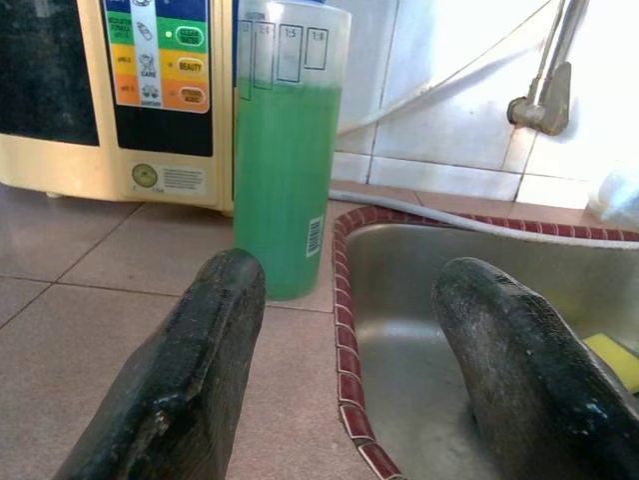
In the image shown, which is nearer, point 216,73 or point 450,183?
point 216,73

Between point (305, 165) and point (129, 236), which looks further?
point (129, 236)

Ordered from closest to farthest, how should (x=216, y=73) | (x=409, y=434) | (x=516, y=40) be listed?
(x=216, y=73) → (x=409, y=434) → (x=516, y=40)

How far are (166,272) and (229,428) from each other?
22.4cm

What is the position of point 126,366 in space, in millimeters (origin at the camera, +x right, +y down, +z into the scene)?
(-32, 21, 65)

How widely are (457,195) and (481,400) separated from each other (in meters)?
0.452

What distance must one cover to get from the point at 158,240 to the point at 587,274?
0.452 metres

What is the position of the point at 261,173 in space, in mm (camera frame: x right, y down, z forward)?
(-36, -36, 228)

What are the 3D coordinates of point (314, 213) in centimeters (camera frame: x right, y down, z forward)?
(-0.6, -1.5, 24.6)

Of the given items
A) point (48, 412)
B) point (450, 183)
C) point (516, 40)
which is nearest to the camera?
point (48, 412)

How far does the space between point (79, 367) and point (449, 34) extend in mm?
444

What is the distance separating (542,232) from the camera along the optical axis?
44.1cm

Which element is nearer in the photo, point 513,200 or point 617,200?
point 617,200

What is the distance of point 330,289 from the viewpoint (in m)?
0.286

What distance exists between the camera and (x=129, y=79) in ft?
0.912

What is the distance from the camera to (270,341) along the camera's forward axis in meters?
0.230

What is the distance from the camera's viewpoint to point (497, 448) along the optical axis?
76mm

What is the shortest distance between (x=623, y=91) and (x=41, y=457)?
23.47 inches

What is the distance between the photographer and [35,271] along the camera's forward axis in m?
0.261

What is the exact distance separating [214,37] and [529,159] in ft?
1.298

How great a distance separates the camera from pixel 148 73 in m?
0.276

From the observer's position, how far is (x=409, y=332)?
0.467 metres

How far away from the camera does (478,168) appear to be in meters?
0.494
